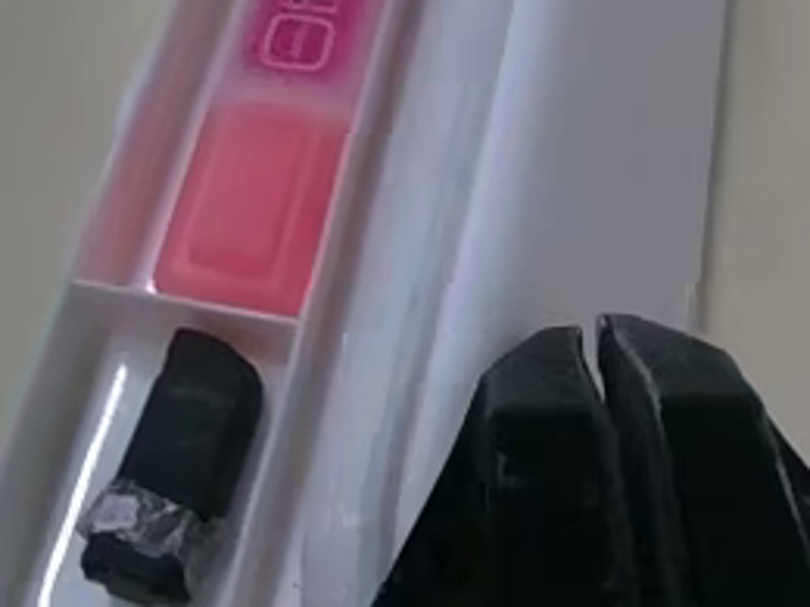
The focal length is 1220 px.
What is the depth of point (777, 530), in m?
0.066
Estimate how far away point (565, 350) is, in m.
0.084
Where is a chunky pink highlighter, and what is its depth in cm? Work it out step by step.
Pixel: (253, 210)
Edge pixels: (230, 37), (368, 77)
Span in the image = sqrt((368 - 230)^2 + (77 - 37)^2) = 144 px
Real span: about 2.6 cm
Distance from the camera = focal length * real span / span in the image = 1220 * 2.6 / 144 = 22.0 cm
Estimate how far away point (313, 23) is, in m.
0.217
